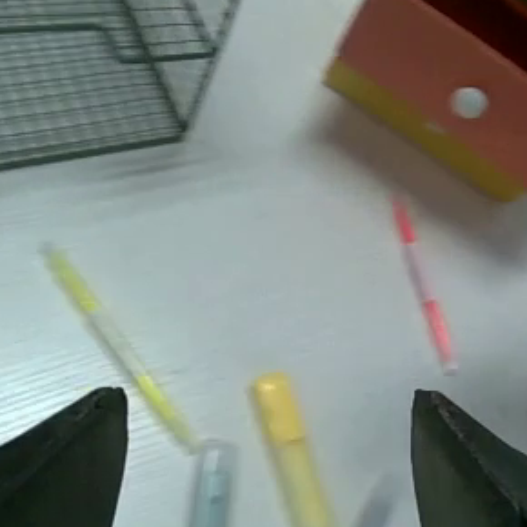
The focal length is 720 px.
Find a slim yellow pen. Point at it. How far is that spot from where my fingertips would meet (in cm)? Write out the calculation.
Where the fingertips would meet: at (266, 405), depth ≈ 14.9 cm
Slim yellow pen: at (60, 268), depth ≈ 43.1 cm
Ahead = object depth - fingertip depth = 43.1 - 14.9 = 28.2 cm
Right of the fingertips ≈ -13.4 cm
Down from the fingertips ≈ -5.1 cm
Distance = sqrt(ahead^2 + right^2 + down^2) = sqrt(28.2^2 + (-13.4)^2 + (-5.1)^2) = 31.6 cm
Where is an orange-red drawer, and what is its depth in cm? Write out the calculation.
Position in the image: (437, 35)
Edge pixels: (440, 126), (524, 11)
Apparent span = sqrt((524 - 440)^2 + (126 - 11)^2) = 142 px
True span ≈ 9.1 cm
Distance from the camera = focal length * true span / apparent span = 720 * 9.1 / 142 = 46.1 cm
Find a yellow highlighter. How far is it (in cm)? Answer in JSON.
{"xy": [315, 526], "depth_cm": 41.5}
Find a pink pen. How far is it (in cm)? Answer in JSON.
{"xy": [433, 309], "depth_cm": 52.2}
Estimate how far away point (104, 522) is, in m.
0.133
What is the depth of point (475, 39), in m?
0.430
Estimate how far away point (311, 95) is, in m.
0.568
